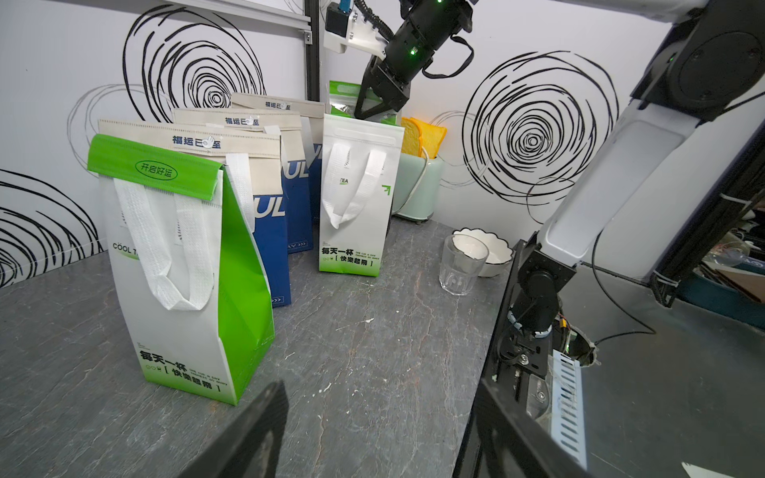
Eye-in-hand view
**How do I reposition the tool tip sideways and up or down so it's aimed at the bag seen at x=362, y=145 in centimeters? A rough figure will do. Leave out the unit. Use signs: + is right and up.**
-3, +2

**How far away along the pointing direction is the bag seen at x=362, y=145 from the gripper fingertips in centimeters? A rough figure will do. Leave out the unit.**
38

